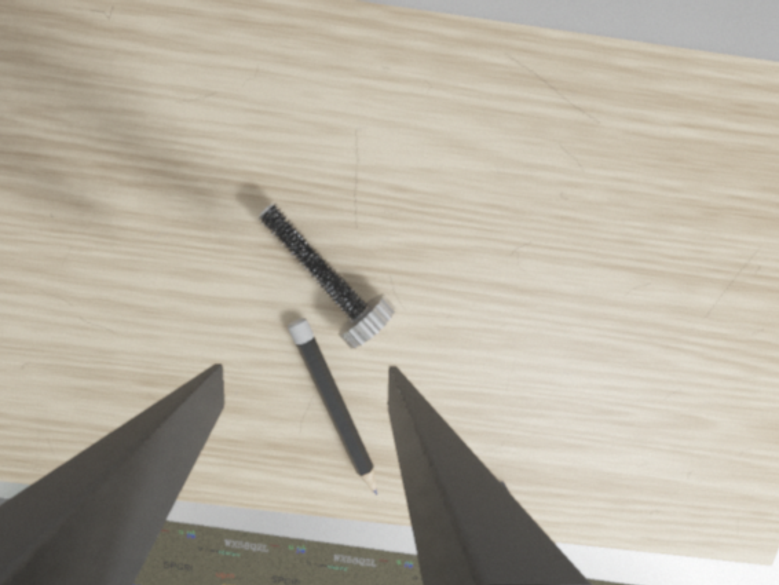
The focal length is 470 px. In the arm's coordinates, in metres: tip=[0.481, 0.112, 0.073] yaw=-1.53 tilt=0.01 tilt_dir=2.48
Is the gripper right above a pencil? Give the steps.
Pencil: pixel (332, 399)
Going straight down, the gripper lands at: (321, 316)
Error right in the image ≈ 0.005 m
Error up in the image ≈ -0.040 m
Image right, in the arm's axes = (cos(yaw), sin(yaw)) = (cos(-1.53), sin(-1.53)) = (0.041, -0.999)
Image up, in the arm's axes = (-sin(yaw), cos(yaw)) = (0.999, 0.041)
Move = error right * image right + error up * image up = 0.005 * (0.041, -0.999) + (-0.040) * (0.999, 0.041) = (-0.040, -0.007) m
Target = tip + move = (0.481, 0.112) + (-0.040, -0.007) = (0.441, 0.105) m
Length of the move = sqrt((-0.040)^2 + (-0.007)^2) = 0.041 m
Lined up (within 0.02 m)? 0.041 >= 0.02, so no
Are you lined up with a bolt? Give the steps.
Bolt: pixel (333, 284)
Going straight down, the gripper lands at: (321, 316)
Error right in the image ≈ 0.006 m
Error up in the image ≈ 0.020 m
Image right, in the arm's axes = (cos(yaw), sin(yaw)) = (cos(-1.53), sin(-1.53)) = (0.041, -0.999)
Image up, in the arm's axes = (-sin(yaw), cos(yaw)) = (0.999, 0.041)
Move = error right * image right + error up * image up = 0.006 * (0.041, -0.999) + 0.020 * (0.999, 0.041) = (0.020, -0.005) m
Target = tip + move = (0.481, 0.112) + (0.020, -0.005) = (0.501, 0.107) m
Length of the move = sqrt(0.020^2 + (-0.005)^2) = 0.021 m
Lined up (within 0.02 m)? 0.021 >= 0.02, so no
